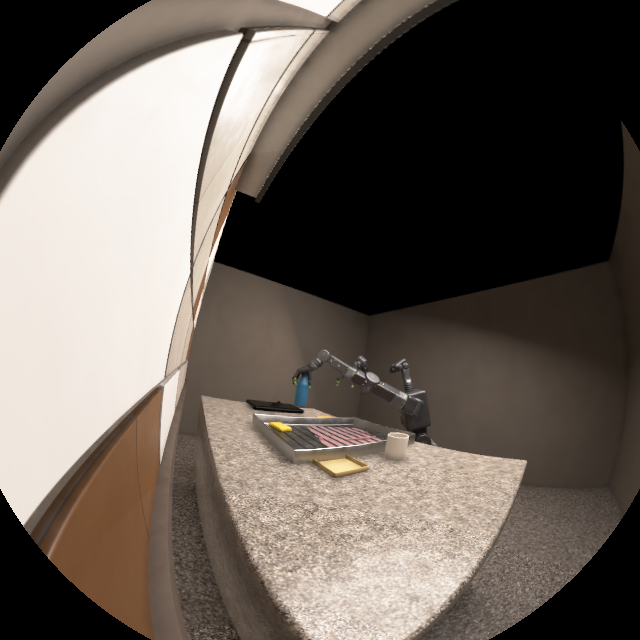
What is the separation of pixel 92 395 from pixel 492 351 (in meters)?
2.877

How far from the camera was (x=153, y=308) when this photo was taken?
7.49 inches

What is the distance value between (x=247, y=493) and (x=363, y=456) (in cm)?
52.7

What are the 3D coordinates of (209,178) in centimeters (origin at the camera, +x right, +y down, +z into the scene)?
(-14.8, -19.0, 22.3)

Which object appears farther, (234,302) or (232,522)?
(234,302)

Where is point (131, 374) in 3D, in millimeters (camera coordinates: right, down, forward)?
(-174, 50, 144)

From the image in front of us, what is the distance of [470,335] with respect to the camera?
7.458 feet

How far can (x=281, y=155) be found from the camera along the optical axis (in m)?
0.538

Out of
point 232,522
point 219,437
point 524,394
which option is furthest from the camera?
point 524,394

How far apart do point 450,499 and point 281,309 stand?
2946 mm

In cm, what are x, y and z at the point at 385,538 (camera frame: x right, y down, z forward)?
(12.3, 41.0, 24.8)

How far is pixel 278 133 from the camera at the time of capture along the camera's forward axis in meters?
0.469

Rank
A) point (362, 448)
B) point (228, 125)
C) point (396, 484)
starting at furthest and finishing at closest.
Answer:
point (362, 448)
point (396, 484)
point (228, 125)

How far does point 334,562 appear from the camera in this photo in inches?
7.34

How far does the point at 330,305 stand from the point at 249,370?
1662 millimetres

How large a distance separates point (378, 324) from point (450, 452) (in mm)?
3091

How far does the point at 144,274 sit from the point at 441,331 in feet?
10.214

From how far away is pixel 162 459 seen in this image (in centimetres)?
35.7

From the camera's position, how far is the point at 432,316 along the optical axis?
284.8cm

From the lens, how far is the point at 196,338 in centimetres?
240.5

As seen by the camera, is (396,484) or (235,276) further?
(235,276)

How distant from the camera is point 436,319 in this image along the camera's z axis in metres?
2.778

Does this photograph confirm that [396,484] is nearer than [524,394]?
Yes
